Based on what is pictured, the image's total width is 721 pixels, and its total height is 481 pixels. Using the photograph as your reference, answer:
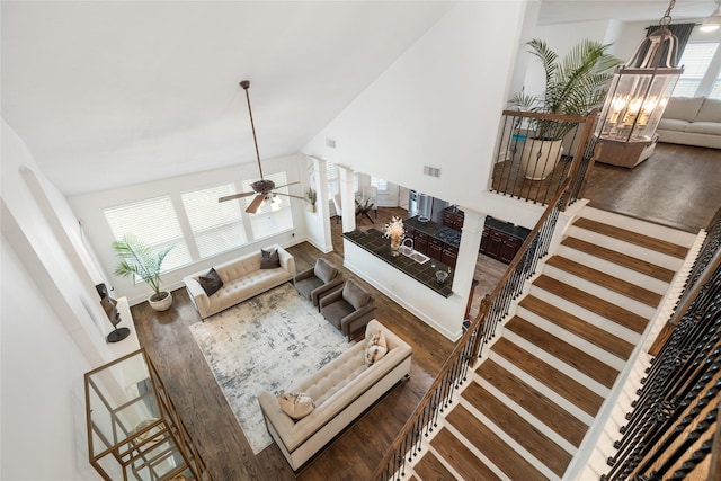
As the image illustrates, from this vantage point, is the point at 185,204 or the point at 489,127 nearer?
the point at 489,127

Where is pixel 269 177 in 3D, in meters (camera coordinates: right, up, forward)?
(-2.34, 1.63, 7.86)

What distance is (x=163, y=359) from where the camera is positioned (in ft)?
17.7

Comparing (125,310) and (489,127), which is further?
(125,310)

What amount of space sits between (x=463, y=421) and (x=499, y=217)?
256 cm

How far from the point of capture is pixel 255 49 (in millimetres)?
3293

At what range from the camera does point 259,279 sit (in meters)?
6.81

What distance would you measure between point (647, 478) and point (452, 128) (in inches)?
155

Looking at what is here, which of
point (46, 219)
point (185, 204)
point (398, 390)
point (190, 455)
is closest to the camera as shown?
point (190, 455)

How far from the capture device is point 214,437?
4.18 metres

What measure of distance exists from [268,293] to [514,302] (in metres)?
5.22

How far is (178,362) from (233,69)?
4.82 meters

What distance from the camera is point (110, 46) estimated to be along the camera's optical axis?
251 centimetres

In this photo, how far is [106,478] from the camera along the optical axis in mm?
1655

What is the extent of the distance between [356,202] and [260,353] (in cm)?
610

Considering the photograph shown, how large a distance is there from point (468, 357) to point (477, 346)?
0.16 m

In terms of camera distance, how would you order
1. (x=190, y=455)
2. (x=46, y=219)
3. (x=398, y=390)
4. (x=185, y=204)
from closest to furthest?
(x=190, y=455) → (x=46, y=219) → (x=398, y=390) → (x=185, y=204)

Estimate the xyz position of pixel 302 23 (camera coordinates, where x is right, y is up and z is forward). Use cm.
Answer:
(-61, 230, 321)

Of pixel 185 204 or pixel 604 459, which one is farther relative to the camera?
pixel 185 204

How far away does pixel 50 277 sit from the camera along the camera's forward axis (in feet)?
7.72

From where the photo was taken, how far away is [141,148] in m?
4.61

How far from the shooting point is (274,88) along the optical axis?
422 cm

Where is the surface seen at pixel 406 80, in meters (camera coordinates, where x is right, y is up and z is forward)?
(0.70, 2.45, 4.66)
